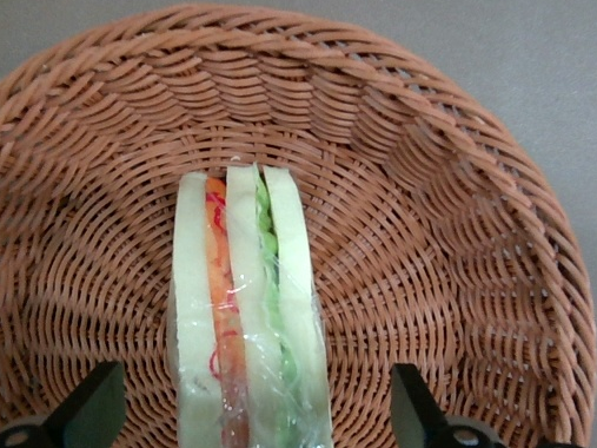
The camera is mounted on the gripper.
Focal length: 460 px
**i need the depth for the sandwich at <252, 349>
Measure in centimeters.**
15.4

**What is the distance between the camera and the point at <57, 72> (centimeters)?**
16.4

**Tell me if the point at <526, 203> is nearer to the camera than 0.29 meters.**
Yes

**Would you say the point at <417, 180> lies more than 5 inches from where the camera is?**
Yes

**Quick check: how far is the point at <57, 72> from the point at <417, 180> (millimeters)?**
149

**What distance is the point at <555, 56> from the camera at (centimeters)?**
21.3

